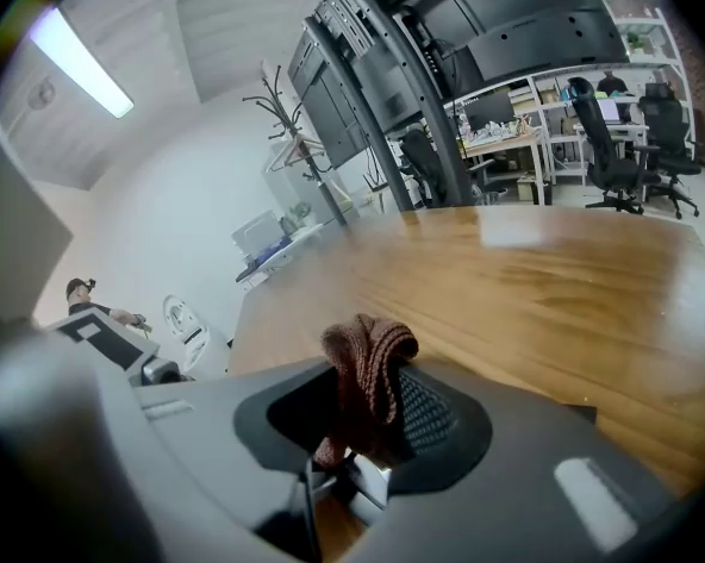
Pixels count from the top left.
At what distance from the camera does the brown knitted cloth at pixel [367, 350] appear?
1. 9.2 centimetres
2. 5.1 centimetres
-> 1. 9.2 centimetres
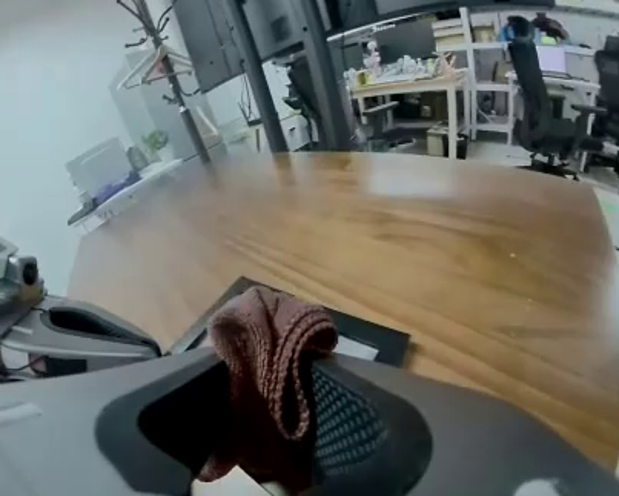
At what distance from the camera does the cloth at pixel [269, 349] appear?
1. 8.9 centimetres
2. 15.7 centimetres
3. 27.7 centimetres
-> 1. 8.9 centimetres
